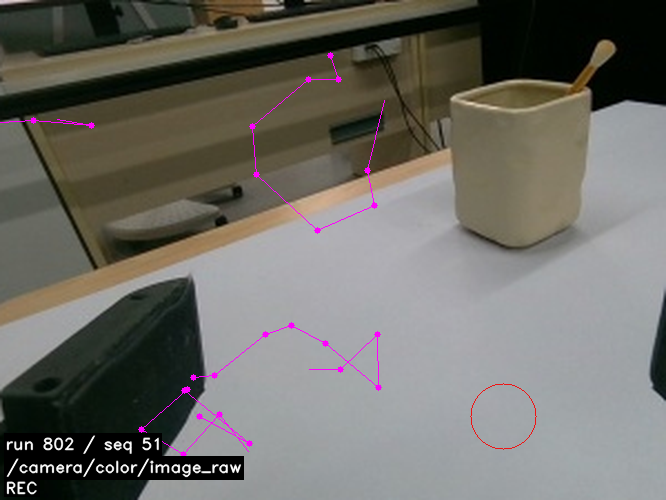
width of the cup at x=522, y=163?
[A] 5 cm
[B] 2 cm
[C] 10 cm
C
